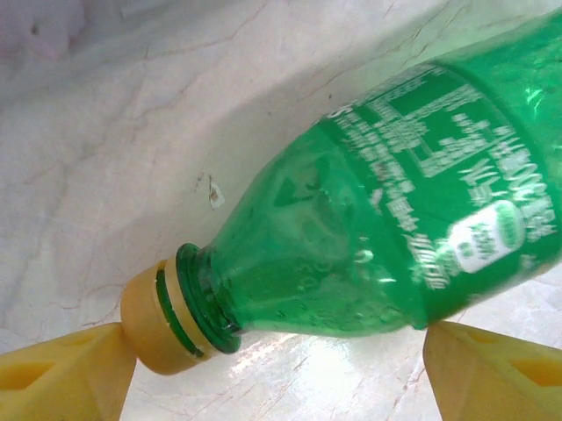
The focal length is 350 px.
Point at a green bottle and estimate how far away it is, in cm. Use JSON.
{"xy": [414, 205], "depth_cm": 6.8}
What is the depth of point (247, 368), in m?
0.130
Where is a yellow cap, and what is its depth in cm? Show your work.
Position in the image: (153, 328)
Endpoints: (139, 275), (183, 370)
Size in the image = √((183 − 139)² + (370 − 275)²) = 105 px
True size ≈ 2.8 cm
Distance from the camera = focal length × true size ÷ size in the image = 350 × 2.8 ÷ 105 = 9.3 cm
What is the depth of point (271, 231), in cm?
8.1
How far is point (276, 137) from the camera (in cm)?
12.1
